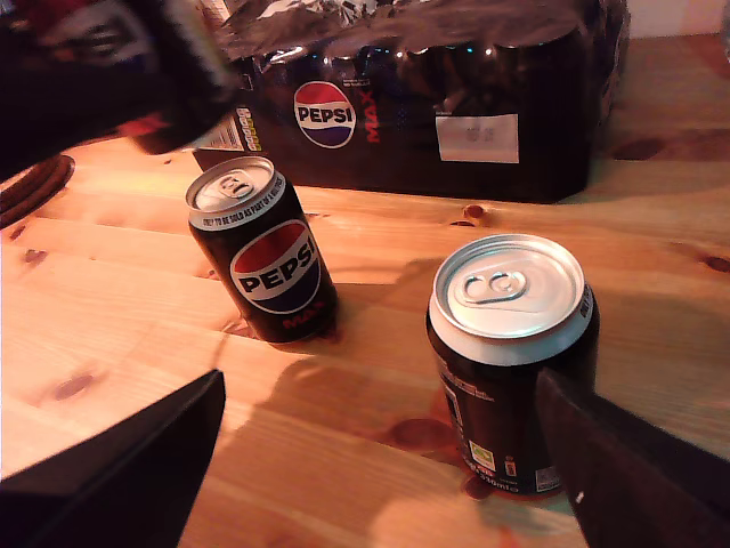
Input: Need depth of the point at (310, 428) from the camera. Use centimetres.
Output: 29.8cm
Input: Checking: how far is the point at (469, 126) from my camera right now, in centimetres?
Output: 37.4cm
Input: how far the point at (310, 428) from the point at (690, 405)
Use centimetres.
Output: 19.9cm
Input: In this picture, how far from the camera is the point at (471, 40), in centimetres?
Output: 34.8cm
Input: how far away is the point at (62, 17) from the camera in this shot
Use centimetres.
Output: 20.5cm
